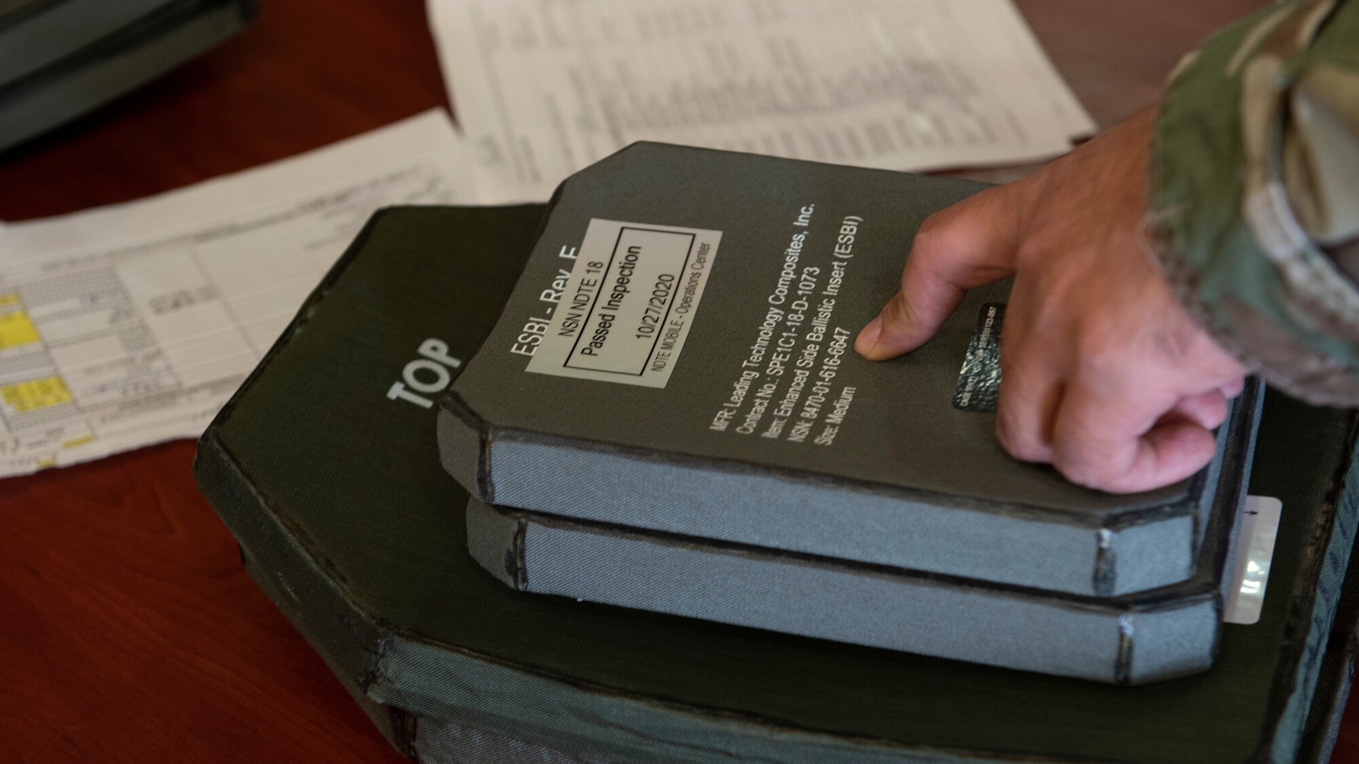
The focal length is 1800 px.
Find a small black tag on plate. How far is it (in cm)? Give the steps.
Location: (981, 363)
Edges: (972, 409), (993, 302)
Size in pixels = √((993 − 972)² + (409 − 302)²) = 109 px
Real size ≈ 3.1 cm
Distance from the camera = focal length × real size / size in pixels = 1800 × 3.1 / 109 = 51.2 cm
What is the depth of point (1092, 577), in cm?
46.3
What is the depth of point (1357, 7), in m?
0.42
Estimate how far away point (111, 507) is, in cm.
62.7
